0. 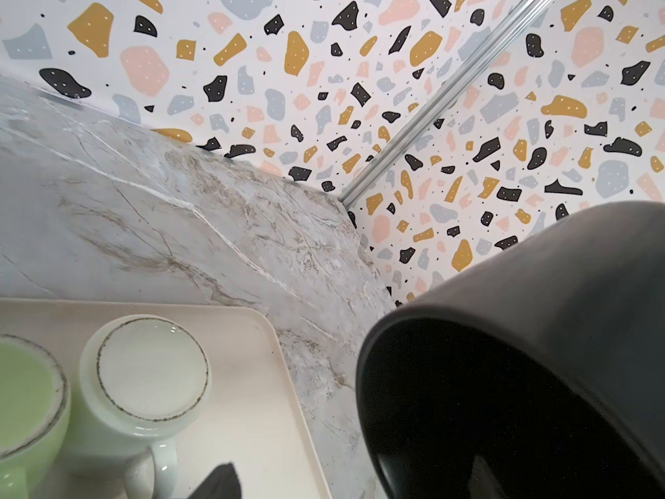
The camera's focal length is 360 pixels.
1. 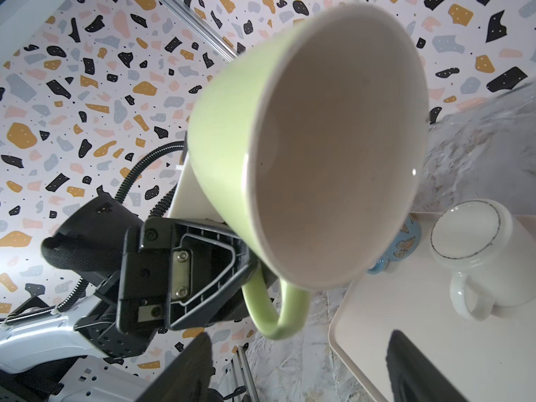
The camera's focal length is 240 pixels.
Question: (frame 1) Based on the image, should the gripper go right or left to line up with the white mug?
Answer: right

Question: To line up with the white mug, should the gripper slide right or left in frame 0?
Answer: left

